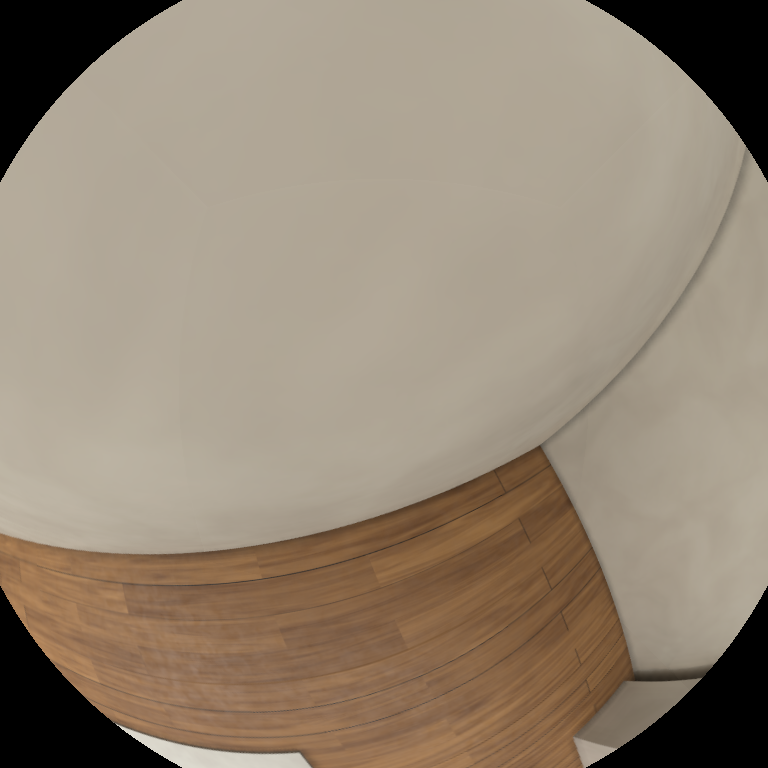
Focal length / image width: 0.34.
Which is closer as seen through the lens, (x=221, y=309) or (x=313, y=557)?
(x=221, y=309)

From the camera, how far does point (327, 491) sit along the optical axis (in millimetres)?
381

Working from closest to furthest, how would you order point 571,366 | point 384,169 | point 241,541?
point 384,169 → point 571,366 → point 241,541

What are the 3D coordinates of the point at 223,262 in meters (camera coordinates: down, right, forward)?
(-0.050, -0.067, 0.086)

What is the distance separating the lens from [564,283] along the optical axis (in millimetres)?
177

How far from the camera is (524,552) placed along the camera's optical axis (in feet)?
2.632

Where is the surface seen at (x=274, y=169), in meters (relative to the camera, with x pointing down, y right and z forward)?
(-0.077, -0.039, 0.066)

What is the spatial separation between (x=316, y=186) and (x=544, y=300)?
197mm

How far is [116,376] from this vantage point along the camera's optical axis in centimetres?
9.4

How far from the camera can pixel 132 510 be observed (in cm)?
22.5

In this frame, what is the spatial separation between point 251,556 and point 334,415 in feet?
2.667

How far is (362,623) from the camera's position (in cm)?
58.7

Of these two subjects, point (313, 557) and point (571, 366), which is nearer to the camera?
point (571, 366)

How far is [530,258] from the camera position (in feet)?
0.471

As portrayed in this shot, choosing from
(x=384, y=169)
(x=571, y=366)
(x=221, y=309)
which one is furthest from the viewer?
(x=571, y=366)

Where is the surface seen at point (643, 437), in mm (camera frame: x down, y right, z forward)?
(204, 988, 628)

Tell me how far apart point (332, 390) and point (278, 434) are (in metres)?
0.066

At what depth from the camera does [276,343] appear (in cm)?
13.2

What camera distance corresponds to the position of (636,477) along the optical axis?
64.8cm

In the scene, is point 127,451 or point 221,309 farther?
point 127,451

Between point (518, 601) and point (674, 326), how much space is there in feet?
3.765

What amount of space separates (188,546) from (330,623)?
49.4 cm

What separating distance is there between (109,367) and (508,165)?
9.34 inches
